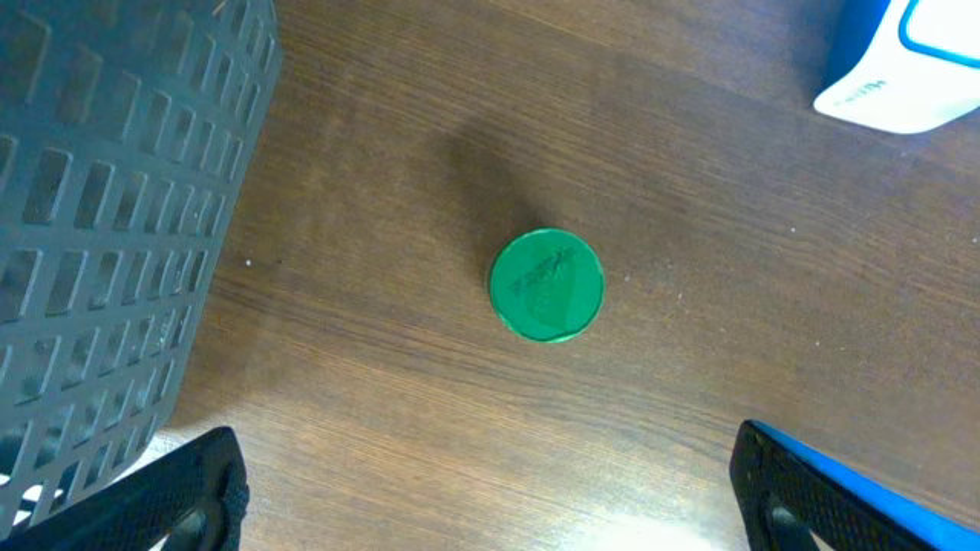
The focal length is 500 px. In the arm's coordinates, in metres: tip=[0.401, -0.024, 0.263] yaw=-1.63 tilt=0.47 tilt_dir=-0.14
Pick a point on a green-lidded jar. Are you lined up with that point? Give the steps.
Green-lidded jar: at (545, 273)
Going straight down, the gripper lands at: (476, 327)
Offset right in the image ≈ 0.039 m
Offset up in the image ≈ 0.038 m
Image right, in the arm's axes = (cos(yaw), sin(yaw)) = (cos(-1.63), sin(-1.63)) = (-0.059, -0.998)
Image up, in the arm's axes = (-sin(yaw), cos(yaw)) = (0.998, -0.059)
Move = offset right × image right + offset up × image up = 0.039 × (-0.059, -0.998) + 0.038 × (0.998, -0.059) = (0.036, -0.041) m
New position = tip + move = (0.401, -0.024) + (0.036, -0.041) = (0.437, -0.065) m
Length of the move = √(0.036² + (-0.041)²) = 0.055 m
Lined up (within 0.02 m)? 0.055 ≥ 0.02, so no
